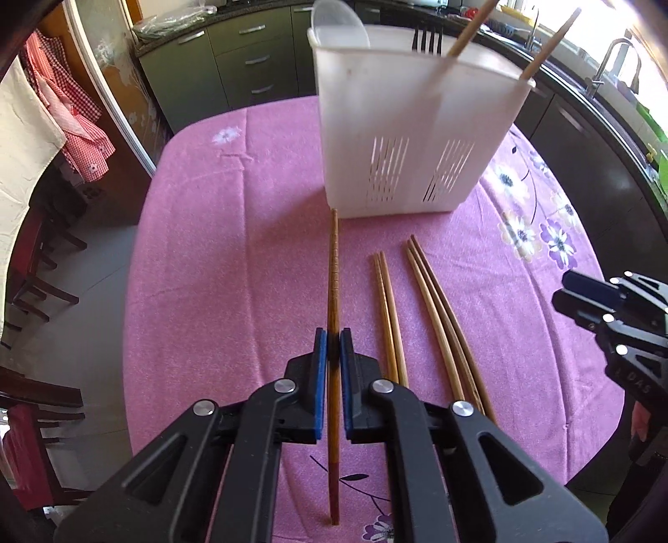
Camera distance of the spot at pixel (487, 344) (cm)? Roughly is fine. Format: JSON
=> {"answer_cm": 19}
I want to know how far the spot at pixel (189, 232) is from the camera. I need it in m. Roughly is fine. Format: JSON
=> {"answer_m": 0.23}
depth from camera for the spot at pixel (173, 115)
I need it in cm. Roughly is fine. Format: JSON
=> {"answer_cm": 114}
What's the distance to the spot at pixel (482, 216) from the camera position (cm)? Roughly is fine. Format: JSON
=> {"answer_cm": 23}
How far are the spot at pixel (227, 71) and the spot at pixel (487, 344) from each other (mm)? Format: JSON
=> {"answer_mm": 1696}
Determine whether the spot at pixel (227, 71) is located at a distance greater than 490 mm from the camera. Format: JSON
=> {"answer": true}
